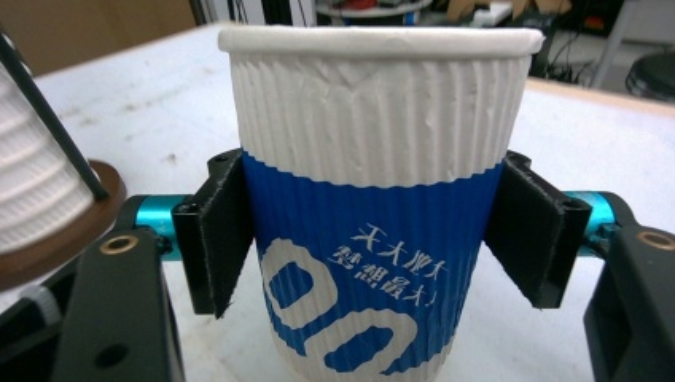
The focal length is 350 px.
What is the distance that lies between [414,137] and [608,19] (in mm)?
2448

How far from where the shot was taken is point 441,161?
65 millimetres

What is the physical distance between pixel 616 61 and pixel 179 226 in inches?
81.56

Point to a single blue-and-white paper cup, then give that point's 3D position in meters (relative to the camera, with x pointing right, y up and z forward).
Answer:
[370, 215], at (0.007, -0.005, 0.068)

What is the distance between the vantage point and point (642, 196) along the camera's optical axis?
0.624ft

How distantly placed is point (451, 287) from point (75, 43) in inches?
75.14

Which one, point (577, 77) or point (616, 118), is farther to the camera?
point (577, 77)

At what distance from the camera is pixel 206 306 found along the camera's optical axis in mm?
78

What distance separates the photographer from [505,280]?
15.6 centimetres

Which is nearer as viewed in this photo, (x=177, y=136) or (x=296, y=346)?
(x=296, y=346)

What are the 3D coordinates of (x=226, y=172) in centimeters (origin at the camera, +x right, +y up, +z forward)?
(-2.8, 0.5, 8.7)

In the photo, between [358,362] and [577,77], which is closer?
[358,362]

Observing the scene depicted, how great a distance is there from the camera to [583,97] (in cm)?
28.2

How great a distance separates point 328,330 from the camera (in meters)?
0.09

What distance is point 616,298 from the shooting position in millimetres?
68

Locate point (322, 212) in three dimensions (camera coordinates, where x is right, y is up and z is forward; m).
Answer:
(-0.003, -0.004, 0.070)

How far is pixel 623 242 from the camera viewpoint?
0.07 m

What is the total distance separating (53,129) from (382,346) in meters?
0.19
